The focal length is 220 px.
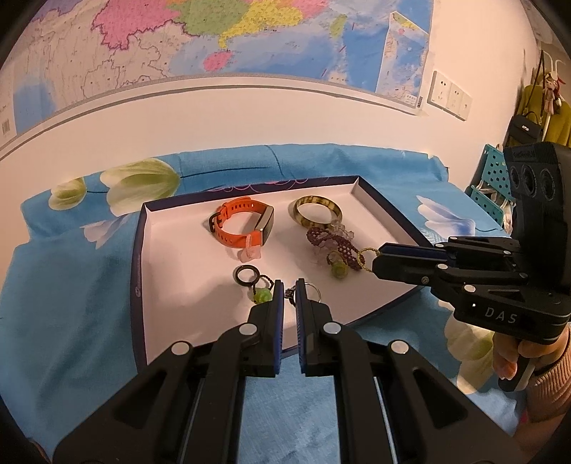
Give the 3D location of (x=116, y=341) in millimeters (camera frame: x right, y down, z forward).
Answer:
(-139, 90, 120)

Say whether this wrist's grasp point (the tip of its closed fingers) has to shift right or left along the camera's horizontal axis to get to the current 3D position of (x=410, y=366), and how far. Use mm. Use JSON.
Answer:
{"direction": "right", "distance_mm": 41}

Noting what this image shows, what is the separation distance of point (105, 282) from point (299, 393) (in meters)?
0.200

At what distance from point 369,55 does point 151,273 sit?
44.2 cm

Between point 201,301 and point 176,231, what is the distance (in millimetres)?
92

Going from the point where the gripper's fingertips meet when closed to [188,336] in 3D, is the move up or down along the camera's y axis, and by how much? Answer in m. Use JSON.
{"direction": "down", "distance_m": 0.047}

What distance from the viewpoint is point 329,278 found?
20.4cm

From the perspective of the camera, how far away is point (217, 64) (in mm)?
215

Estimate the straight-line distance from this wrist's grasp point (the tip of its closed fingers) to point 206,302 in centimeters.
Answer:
8.1

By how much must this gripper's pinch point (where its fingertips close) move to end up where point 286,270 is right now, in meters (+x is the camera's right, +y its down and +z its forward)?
(-0.001, 0.003, 0.075)

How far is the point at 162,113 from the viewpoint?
0.230 m

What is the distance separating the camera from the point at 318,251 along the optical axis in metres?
0.220

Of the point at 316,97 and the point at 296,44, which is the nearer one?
the point at 296,44

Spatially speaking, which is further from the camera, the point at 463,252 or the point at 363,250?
the point at 363,250

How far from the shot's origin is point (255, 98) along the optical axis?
270mm

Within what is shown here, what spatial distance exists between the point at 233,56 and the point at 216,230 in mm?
227

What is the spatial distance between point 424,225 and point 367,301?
0.189m

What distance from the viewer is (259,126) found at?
301 millimetres

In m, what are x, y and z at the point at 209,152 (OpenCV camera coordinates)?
(-0.112, -0.110, 0.288)

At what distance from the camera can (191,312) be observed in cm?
15.8

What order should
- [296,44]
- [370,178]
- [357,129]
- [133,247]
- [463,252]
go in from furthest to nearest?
[370,178] → [357,129] → [296,44] → [133,247] → [463,252]

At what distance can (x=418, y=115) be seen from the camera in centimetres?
39.1

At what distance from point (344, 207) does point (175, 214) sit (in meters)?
0.218

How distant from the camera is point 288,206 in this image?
278mm

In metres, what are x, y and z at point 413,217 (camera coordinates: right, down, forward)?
(0.198, -0.020, 0.306)

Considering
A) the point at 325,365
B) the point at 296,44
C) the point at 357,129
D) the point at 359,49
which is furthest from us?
the point at 357,129

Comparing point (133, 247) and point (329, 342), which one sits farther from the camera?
point (133, 247)
